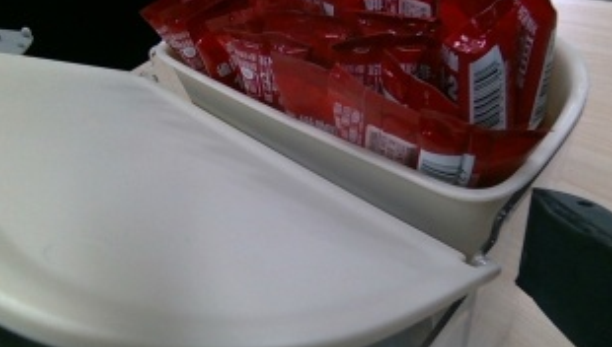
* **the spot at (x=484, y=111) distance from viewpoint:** 108 millimetres
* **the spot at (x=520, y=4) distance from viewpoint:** 114 millimetres
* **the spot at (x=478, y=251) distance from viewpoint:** 84 millimetres
